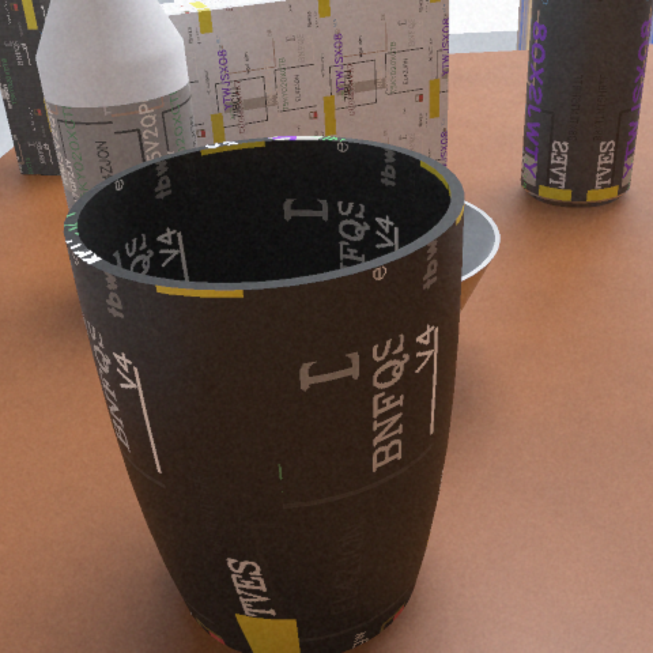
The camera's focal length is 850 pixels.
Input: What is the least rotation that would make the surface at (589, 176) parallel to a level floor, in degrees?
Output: About 90°
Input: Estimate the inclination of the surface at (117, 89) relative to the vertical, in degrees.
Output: About 0°
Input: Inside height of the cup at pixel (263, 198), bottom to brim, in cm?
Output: About 10 cm
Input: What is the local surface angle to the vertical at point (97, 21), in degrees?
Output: About 27°
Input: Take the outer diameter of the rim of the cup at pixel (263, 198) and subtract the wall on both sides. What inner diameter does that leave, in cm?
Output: About 8 cm
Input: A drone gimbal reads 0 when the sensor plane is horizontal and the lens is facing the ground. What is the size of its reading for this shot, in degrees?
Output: About 60°
